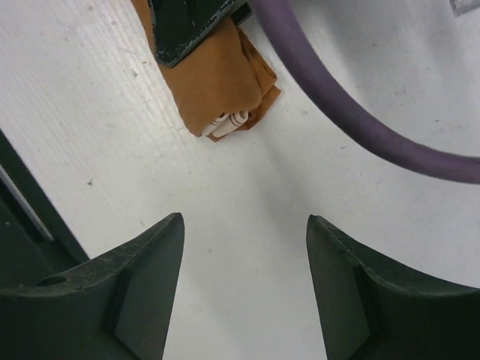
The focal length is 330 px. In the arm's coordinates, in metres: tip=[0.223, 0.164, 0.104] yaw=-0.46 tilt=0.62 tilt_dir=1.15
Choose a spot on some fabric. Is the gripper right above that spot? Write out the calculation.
Fabric: pixel (220, 82)
Going straight down, the gripper lands at: (249, 171)
Gap right in the picture ≈ -0.015 m
Gap up in the picture ≈ 0.063 m
Picture right, in the arm's axes = (cos(yaw), sin(yaw)) = (cos(-0.46), sin(-0.46)) = (0.896, -0.444)
Picture up, in the arm's axes = (-sin(yaw), cos(yaw)) = (0.444, 0.896)
Move = gap right · picture right + gap up · picture up = -0.015 · (0.896, -0.444) + 0.063 · (0.444, 0.896) = (0.015, 0.063) m
Goal = tip + move = (0.223, 0.164) + (0.015, 0.063) = (0.238, 0.227) m
Distance to move = √(0.015² + 0.063²) = 0.065 m
Lined up (within 0.02 m)? 0.065 ≥ 0.02, so no
